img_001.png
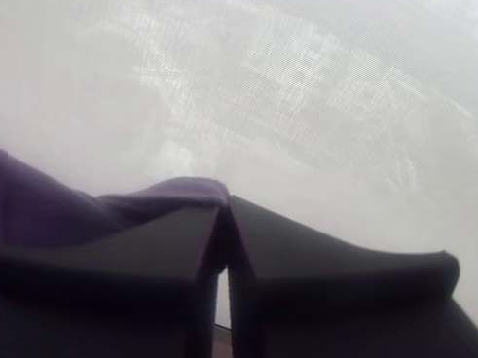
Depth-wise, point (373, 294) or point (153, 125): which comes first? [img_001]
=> It's point (373, 294).
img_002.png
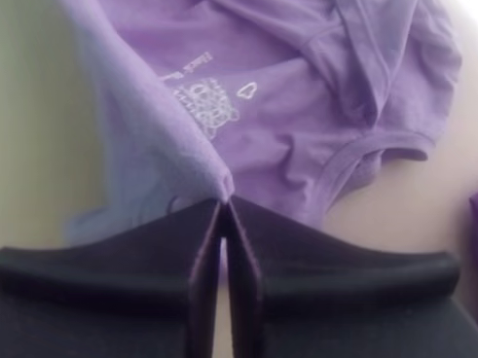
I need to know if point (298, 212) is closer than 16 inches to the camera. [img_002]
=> Yes.
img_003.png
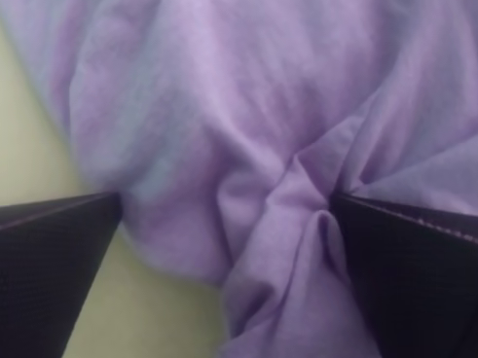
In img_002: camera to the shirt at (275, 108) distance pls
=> 9.4 inches from the camera.
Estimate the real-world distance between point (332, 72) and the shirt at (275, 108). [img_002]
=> Around 2.1 inches, point to point.
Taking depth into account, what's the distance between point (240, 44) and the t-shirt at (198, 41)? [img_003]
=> About 0.5 inches, straight-line.
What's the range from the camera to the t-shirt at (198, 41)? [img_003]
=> About 3.4 inches from the camera.
